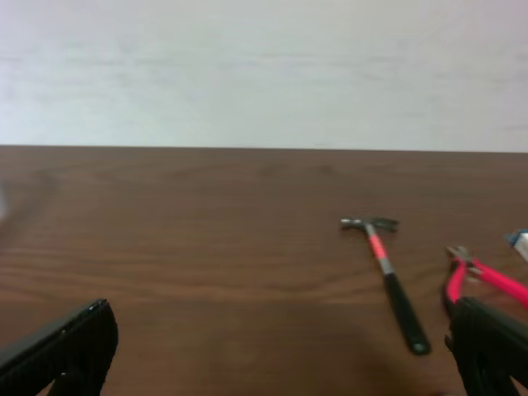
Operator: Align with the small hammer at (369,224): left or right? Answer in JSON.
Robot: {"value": "right"}
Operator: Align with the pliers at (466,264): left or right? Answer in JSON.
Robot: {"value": "right"}
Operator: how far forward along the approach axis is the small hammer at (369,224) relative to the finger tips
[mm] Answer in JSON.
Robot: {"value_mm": 295}
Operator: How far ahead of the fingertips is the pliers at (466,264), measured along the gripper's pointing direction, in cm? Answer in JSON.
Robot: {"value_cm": 22.9}
